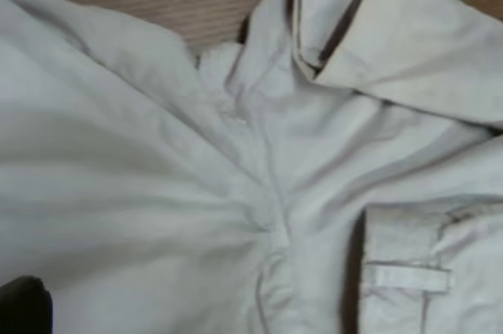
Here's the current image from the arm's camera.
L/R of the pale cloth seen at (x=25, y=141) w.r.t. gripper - Left.
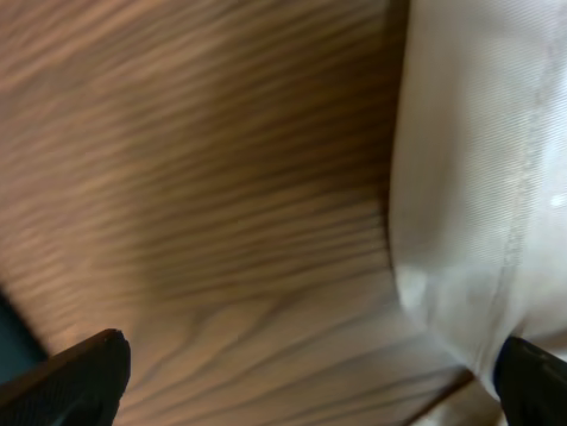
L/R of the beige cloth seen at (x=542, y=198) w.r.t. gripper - Right.
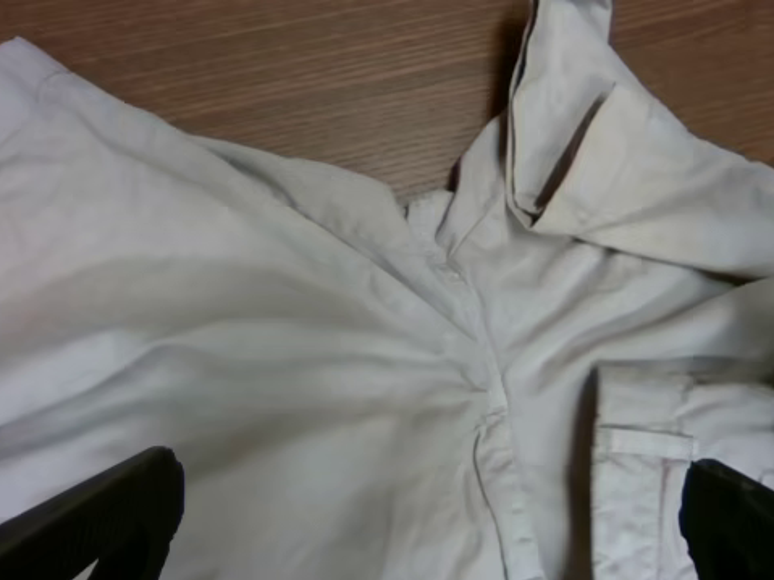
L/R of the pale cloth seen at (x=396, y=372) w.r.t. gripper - Left.
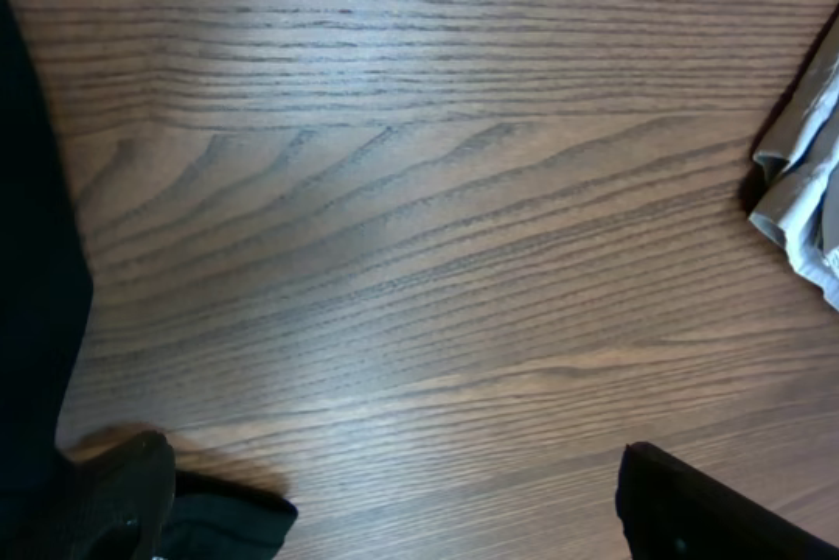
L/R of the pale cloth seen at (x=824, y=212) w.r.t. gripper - Right.
